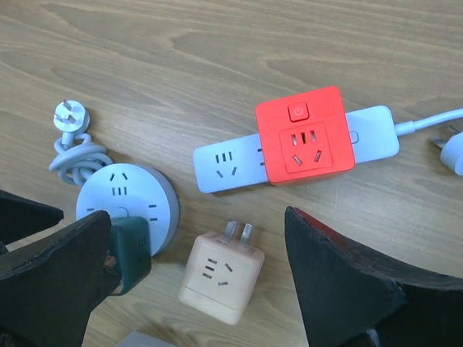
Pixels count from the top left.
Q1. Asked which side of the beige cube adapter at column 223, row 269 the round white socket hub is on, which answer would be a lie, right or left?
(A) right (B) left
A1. A

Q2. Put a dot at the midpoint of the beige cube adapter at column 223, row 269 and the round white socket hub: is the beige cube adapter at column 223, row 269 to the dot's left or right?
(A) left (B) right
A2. B

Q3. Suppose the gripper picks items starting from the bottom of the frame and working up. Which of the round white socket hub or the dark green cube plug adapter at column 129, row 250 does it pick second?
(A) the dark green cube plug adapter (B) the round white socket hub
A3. B

